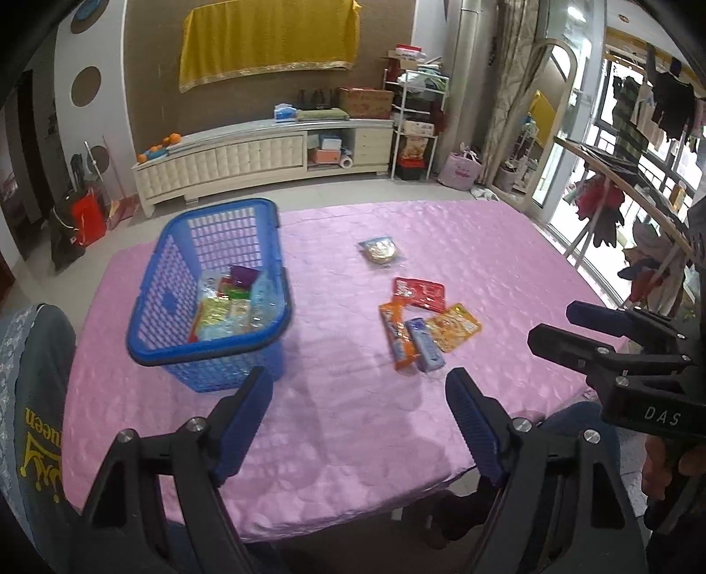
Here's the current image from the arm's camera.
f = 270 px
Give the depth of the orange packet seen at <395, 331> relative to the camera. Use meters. 0.366 m
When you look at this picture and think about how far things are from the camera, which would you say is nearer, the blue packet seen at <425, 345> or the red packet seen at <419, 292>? the blue packet
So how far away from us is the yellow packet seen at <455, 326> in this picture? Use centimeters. 39.1 cm
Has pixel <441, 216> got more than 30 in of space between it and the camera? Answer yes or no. no
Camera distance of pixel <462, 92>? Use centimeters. 134.8 cm
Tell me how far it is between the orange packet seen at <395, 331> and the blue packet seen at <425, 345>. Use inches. 1.8 in
